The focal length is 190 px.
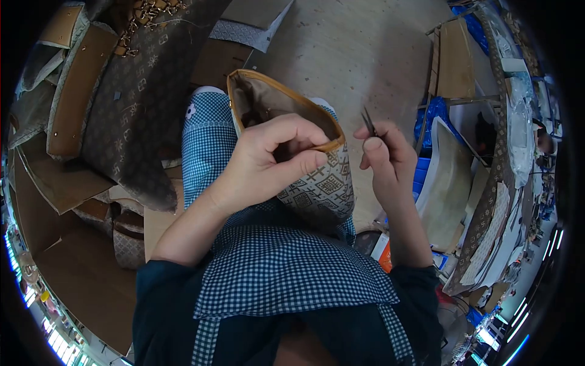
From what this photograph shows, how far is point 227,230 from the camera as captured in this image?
317 mm

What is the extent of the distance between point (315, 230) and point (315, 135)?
0.239 meters

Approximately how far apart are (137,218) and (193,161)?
680 millimetres

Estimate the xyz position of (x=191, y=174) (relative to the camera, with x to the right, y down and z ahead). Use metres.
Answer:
(-0.222, -0.020, 0.401)

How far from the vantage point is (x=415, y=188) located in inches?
34.58

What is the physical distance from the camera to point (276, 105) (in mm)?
343

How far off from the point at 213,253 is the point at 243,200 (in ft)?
0.522

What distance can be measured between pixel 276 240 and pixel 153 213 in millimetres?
408

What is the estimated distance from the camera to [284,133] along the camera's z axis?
162 millimetres

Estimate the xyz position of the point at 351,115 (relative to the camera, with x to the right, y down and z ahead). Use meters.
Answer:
(0.398, -0.406, 1.036)

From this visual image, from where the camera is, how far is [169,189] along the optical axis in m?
0.401

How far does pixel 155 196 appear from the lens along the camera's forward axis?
35.9 centimetres

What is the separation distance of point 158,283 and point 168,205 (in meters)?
0.273

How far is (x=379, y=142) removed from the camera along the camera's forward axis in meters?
0.172

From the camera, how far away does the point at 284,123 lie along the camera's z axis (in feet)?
0.524

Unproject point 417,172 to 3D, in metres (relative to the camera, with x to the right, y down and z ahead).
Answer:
(0.742, -0.055, 0.860)

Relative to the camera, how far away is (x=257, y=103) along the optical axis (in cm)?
35.9
